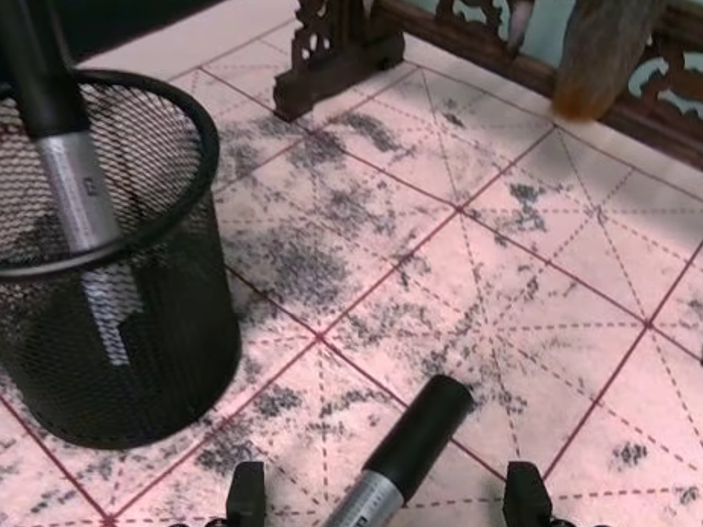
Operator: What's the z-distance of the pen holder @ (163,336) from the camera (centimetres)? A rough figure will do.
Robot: Its depth is about 18 cm.
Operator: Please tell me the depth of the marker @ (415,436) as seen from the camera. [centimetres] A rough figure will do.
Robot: The depth is 20 cm.
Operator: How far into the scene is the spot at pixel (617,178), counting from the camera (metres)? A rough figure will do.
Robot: About 0.32 m from the camera.
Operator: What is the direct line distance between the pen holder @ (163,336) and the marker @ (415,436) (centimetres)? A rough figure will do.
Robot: The distance is about 9 cm.
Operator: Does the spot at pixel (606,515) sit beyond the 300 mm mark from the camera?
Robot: no
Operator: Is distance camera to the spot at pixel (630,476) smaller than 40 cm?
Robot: yes
